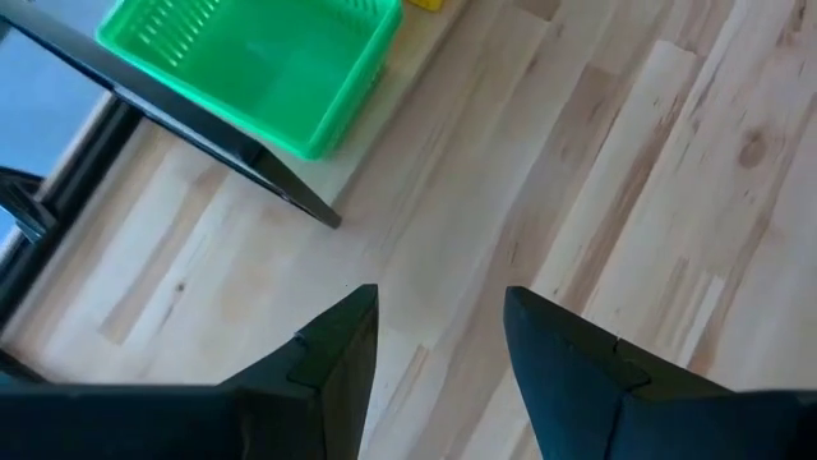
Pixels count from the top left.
| required lateral move for the green basket seen at column 273, row 61 | left |
| up/down move to align with the green basket seen at column 273, row 61 (tool frame) | up: 2.8 in |
